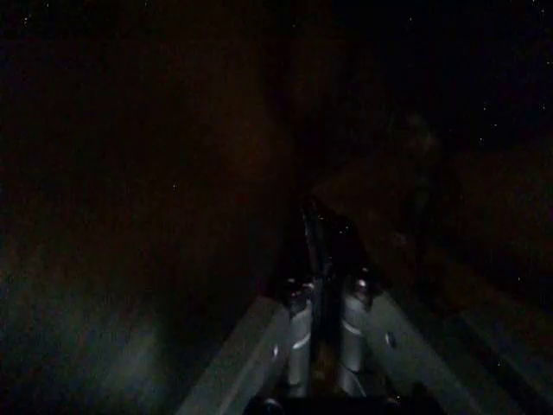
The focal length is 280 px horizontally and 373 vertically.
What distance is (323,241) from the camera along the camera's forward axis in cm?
11.2
